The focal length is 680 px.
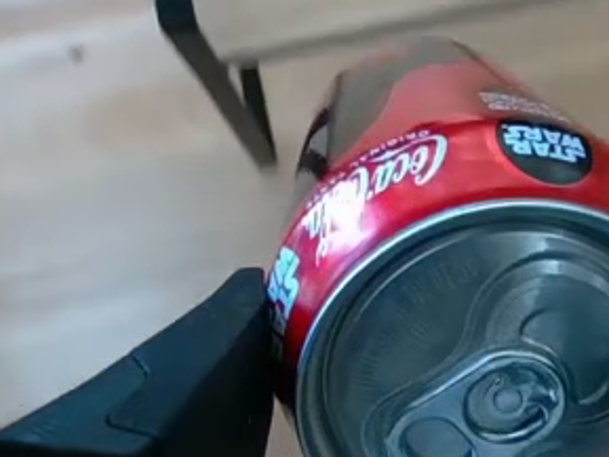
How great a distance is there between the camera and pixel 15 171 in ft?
1.31

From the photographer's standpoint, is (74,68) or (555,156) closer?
(555,156)

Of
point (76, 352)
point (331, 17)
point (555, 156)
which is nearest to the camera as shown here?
point (555, 156)

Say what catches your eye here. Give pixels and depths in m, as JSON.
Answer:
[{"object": "red cola can", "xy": [498, 352], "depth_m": 0.086}]

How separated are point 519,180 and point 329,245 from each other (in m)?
0.03

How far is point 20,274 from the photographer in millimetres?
389

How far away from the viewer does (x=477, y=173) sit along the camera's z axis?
0.268 ft

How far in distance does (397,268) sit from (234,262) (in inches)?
11.75

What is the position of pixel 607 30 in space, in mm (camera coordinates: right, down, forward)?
(179, -117, 377)

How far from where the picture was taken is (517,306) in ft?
0.28

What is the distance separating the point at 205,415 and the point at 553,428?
4.5 centimetres

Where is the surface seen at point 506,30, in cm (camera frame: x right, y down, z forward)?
(11.9, -11.6, 38.3)

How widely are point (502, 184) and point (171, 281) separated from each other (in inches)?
12.42

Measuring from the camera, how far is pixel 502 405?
0.288 feet

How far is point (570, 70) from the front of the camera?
1.230 feet

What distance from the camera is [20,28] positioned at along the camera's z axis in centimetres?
41.2

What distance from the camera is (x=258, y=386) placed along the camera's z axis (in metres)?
0.09

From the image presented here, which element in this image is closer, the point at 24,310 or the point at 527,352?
the point at 527,352
